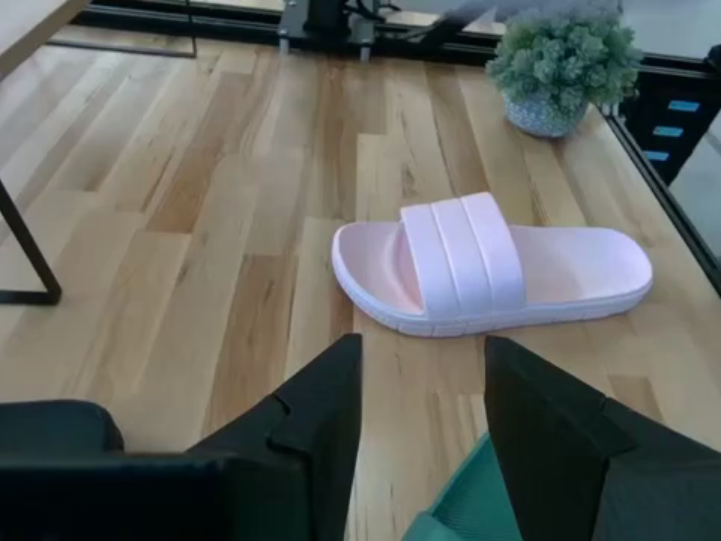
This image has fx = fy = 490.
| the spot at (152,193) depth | 43.4 cm |
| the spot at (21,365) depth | 30.9 cm |
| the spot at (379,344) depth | 34.0 cm |
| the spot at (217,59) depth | 62.4 cm |
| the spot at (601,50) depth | 44.8 cm |
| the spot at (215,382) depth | 31.0 cm |
